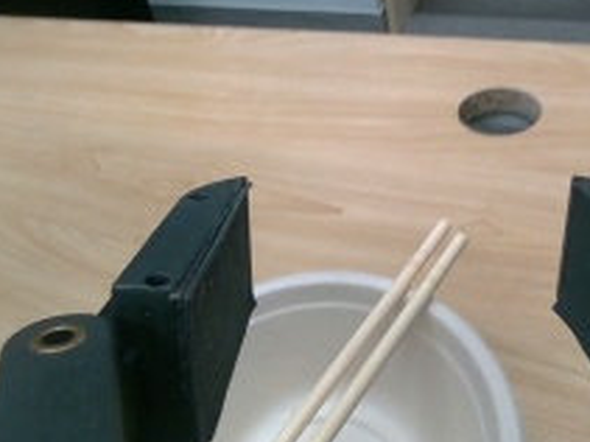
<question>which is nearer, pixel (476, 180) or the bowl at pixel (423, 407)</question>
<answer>the bowl at pixel (423, 407)</answer>
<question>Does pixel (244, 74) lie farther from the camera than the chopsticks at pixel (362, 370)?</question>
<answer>yes</answer>
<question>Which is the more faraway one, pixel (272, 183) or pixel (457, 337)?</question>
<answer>pixel (272, 183)</answer>
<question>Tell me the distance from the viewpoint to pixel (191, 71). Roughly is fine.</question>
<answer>roughly 47 centimetres</answer>
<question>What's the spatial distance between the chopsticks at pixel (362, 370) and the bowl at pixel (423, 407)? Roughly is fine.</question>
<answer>roughly 4 centimetres</answer>
